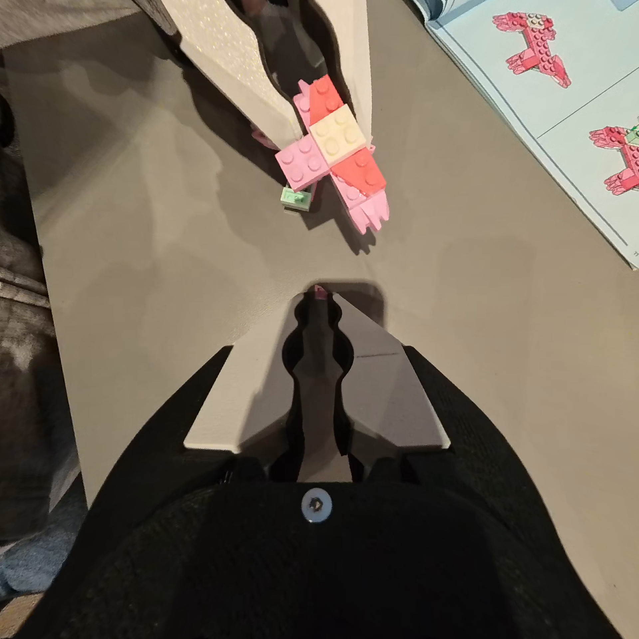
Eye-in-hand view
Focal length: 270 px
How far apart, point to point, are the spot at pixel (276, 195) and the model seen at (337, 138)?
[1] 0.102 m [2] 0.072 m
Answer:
2
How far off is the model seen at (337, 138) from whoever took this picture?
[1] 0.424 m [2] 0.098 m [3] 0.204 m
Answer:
2
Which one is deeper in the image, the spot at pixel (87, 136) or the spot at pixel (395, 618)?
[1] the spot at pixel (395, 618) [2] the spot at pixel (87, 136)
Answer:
2
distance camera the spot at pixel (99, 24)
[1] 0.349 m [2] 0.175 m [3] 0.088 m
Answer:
2
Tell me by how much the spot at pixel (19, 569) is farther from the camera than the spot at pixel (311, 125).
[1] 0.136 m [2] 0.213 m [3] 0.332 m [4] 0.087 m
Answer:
1
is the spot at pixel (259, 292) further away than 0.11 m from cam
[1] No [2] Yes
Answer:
2
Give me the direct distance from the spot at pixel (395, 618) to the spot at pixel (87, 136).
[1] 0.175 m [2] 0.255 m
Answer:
2
